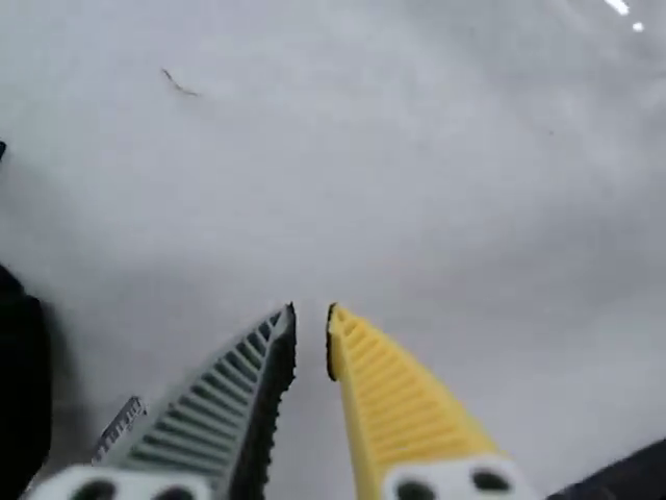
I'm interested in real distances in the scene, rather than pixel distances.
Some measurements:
Straight-line distance, the point at 663,42 to the point at 59,277: 221 millimetres.
As the crow flies, the point at 34,254 to the point at 635,254 is 227 millimetres.
In the real scene, the point at 599,263 and the point at 636,171 are separated by 38 millimetres, point to point.
Along the camera's viewing axis, the point at 636,171 is 168 millimetres out.
The distance between the lens and the point at 663,42 is 147 millimetres.
The estimated depth of the point at 34,254 from the camera is 172 millimetres.
The range from the camera to the point at 59,277 is 177 millimetres.
The point at 599,263 sits 186 millimetres from the camera.
